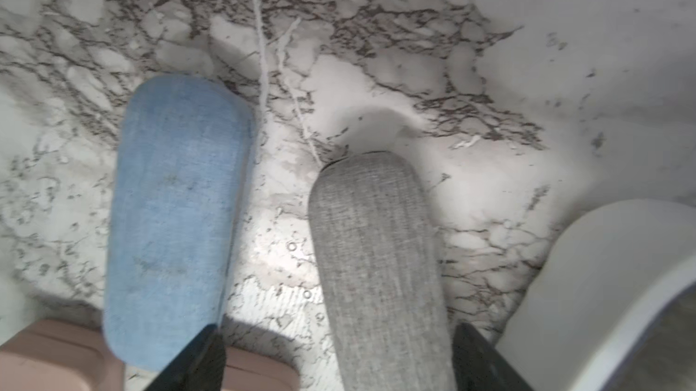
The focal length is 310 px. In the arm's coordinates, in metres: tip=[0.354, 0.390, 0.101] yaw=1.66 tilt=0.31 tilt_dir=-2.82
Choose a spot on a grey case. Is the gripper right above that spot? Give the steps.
Grey case: pixel (379, 275)
Spot straight below the gripper: (350, 261)
Error right in the image ≈ 0.013 m
Error up in the image ≈ -0.006 m
Image right, in the arm's axes = (cos(yaw), sin(yaw)) = (cos(1.66), sin(1.66)) = (-0.089, 0.996)
Image up, in the arm's axes = (-sin(yaw), cos(yaw)) = (-0.996, -0.089)
Move = error right × image right + error up × image up = 0.013 × (-0.089, 0.996) + (-0.006) × (-0.996, -0.089) = (0.005, 0.013) m
New position = tip + move = (0.354, 0.390) + (0.005, 0.013) = (0.359, 0.403) m
Length of the move = √(0.005² + 0.013²) = 0.014 m
Lined up (within 0.02 m)? 0.014 < 0.02, so yes
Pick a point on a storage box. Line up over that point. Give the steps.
Storage box: pixel (604, 266)
Spot straight below the gripper: (350, 261)
Error right in the image ≈ 0.105 m
Error up in the image ≈ 0.009 m
Image right, in the arm's axes = (cos(yaw), sin(yaw)) = (cos(1.66), sin(1.66)) = (-0.089, 0.996)
Image up, in the arm's axes = (-sin(yaw), cos(yaw)) = (-0.996, -0.089)
Move = error right × image right + error up × image up = 0.105 × (-0.089, 0.996) + 0.009 × (-0.996, -0.089) = (-0.018, 0.104) m
New position = tip + move = (0.354, 0.390) + (-0.018, 0.104) = (0.336, 0.494) m
Length of the move = √((-0.018)² + 0.104²) = 0.106 m
Lined up already (within 0.02 m)? 0.106 ≥ 0.02, so no
